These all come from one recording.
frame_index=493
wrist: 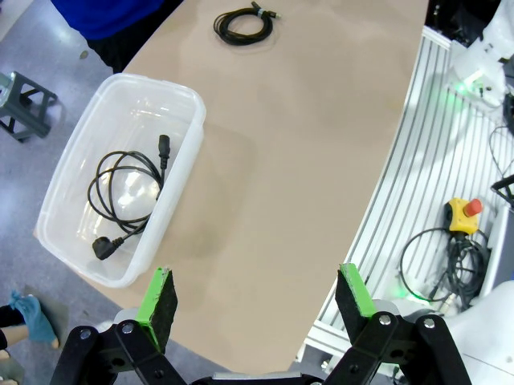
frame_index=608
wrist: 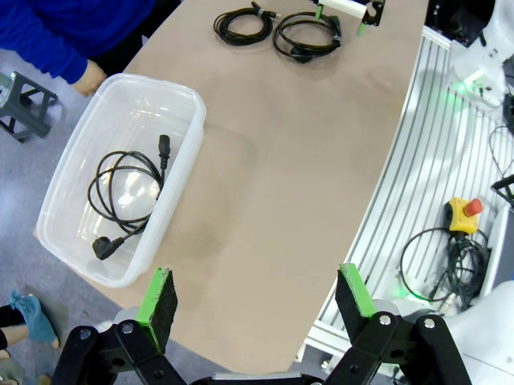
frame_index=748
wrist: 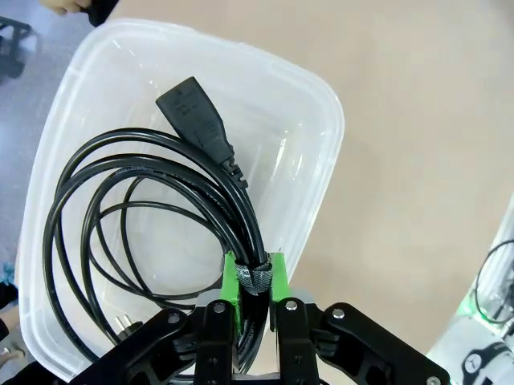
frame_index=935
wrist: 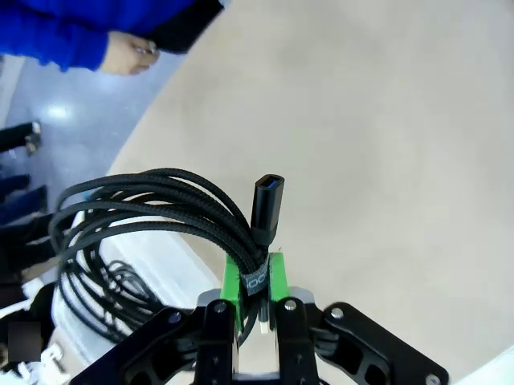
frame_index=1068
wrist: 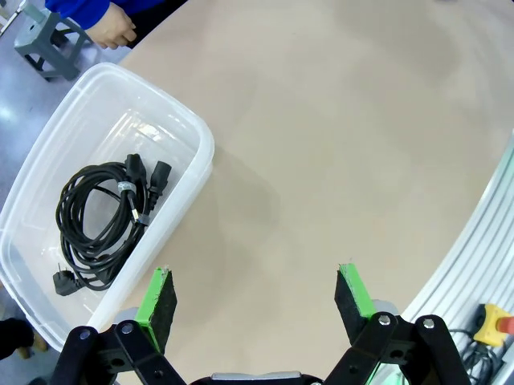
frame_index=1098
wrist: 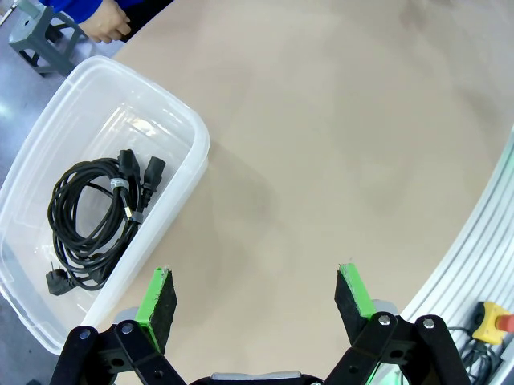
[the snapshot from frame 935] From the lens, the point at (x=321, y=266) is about 0.333 m away.
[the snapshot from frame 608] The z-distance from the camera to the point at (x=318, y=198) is 0.511 m.
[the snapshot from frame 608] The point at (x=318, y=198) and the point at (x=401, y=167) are 0.315 m apart.
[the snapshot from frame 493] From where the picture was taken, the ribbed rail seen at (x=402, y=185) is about 0.665 m away.
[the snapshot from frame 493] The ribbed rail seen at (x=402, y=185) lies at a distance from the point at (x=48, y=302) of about 1.854 m.
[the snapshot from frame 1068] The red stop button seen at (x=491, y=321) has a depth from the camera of 0.411 m.
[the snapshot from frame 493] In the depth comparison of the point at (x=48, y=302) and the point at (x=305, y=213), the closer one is the point at (x=305, y=213).
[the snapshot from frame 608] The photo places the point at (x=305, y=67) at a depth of 0.569 m.
